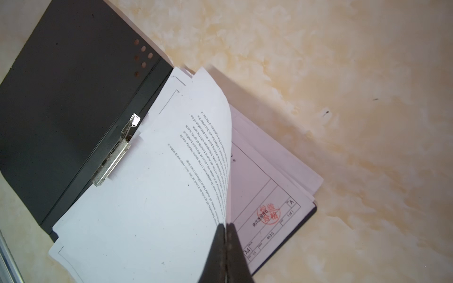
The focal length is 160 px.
### Estimate the offset from the camera to the red round stamp in cm, expressed along x right, y down, z forward.
(4.6, 7.4, 17.4)

### Estimate the offset from the camera to the metal clip in cm, expressed along x right, y down, z forward.
(-13.1, 1.2, 19.5)

